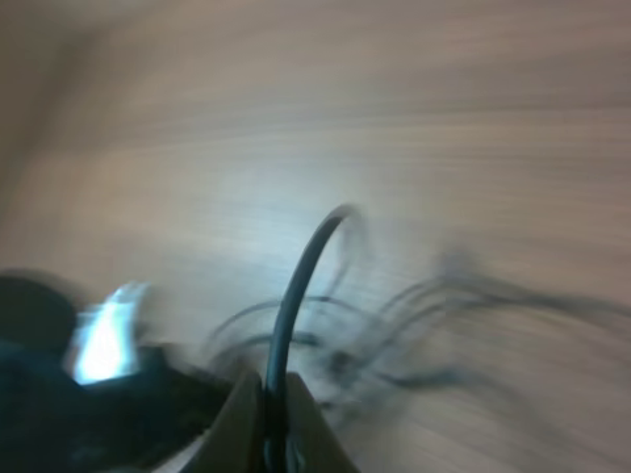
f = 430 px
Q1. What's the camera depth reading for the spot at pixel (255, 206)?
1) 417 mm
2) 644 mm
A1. 1)

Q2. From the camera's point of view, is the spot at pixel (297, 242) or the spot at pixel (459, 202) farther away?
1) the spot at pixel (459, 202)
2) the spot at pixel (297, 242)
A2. 2)

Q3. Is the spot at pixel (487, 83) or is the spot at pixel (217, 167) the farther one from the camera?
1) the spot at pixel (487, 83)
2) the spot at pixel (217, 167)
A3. 2)

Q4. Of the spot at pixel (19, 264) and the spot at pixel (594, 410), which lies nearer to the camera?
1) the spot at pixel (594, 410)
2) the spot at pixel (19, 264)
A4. 1)

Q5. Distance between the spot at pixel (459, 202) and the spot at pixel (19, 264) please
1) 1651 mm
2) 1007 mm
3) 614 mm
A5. 3)

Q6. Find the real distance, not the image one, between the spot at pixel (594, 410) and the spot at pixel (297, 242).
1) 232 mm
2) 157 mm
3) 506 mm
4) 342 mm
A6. 1)

